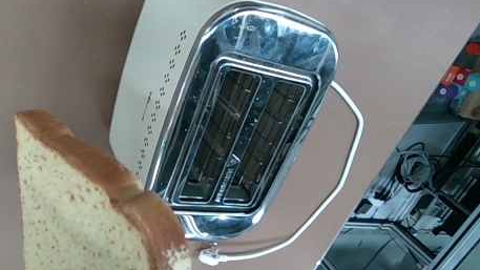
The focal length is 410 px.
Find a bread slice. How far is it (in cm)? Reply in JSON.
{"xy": [102, 236], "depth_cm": 16.0}
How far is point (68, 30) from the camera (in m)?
0.448
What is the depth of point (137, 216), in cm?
14.5
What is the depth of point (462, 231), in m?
1.205
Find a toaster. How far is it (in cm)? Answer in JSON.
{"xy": [213, 82], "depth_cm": 34.3}
